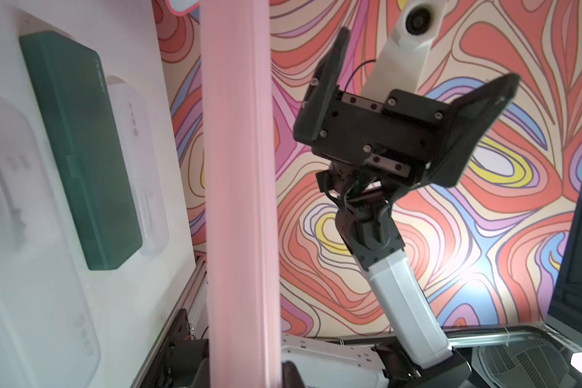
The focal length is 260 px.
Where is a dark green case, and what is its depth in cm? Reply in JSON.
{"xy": [63, 65], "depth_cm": 22.1}
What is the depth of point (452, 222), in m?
0.65
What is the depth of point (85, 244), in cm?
25.5
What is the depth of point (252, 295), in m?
0.08
